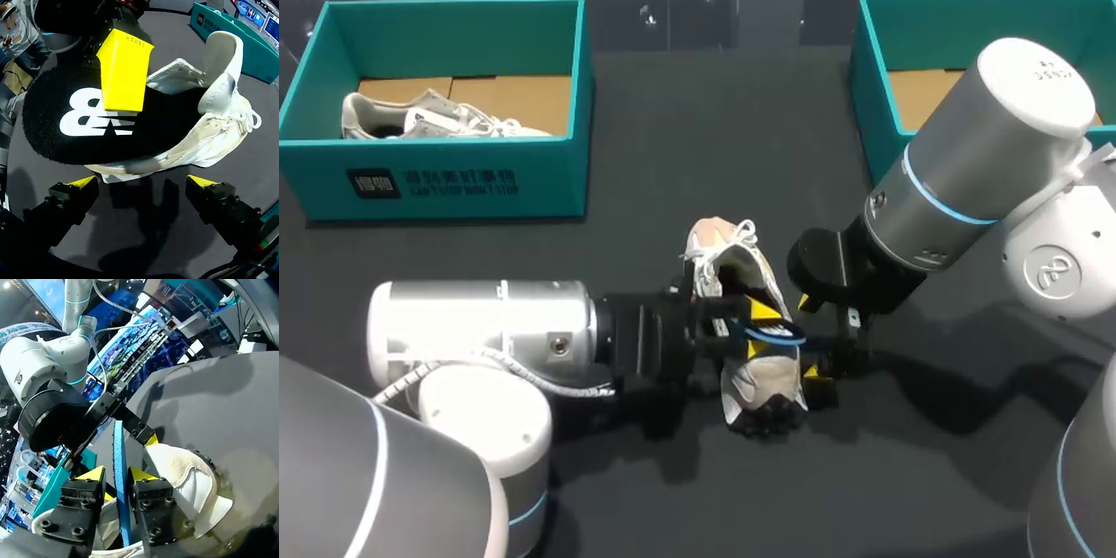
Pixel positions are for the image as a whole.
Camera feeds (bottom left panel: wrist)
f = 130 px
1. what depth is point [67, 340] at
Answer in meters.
0.219 meters
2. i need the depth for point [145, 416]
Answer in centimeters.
47.3 centimeters
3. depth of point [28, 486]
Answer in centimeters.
319.5 centimeters
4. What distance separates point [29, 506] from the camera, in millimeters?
2879 millimeters
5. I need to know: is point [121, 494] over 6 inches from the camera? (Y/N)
N
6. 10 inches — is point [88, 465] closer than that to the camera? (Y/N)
N
